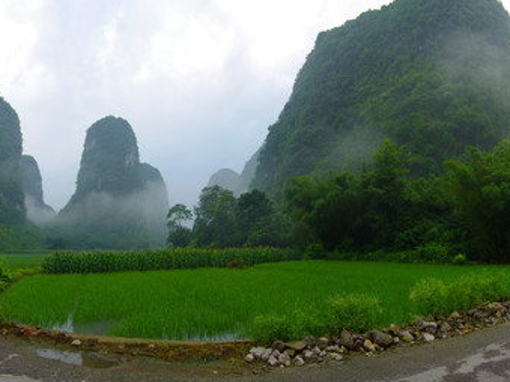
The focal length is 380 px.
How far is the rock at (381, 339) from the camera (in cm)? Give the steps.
Opposite edges: (369, 336), (394, 342)
Real span ≈ 35.7 cm
Span in pixels = √((394 - 369)² + (342 - 336)²) = 26 px
Distance from the camera = focal length × real span / span in pixels = 380 × 35.7 / 26 = 521.8 cm
